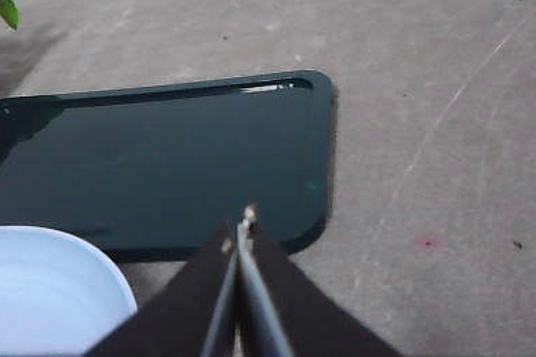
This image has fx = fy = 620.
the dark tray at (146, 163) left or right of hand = Left
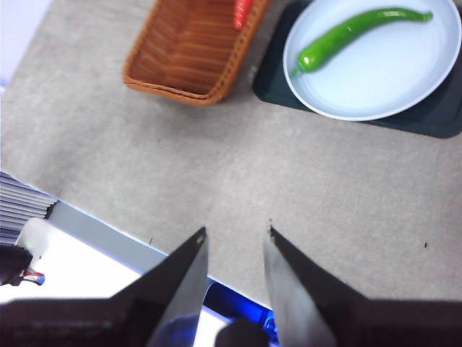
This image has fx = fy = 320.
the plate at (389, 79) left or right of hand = Right
